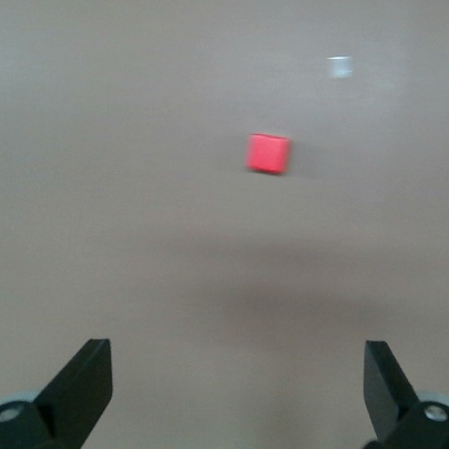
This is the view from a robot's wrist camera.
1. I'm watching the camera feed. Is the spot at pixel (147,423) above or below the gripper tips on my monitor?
Below.
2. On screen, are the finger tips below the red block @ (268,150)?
Yes.
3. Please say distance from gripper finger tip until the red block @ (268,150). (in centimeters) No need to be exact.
45 cm.
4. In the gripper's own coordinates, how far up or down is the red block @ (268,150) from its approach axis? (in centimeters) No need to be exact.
Up by 8 cm.
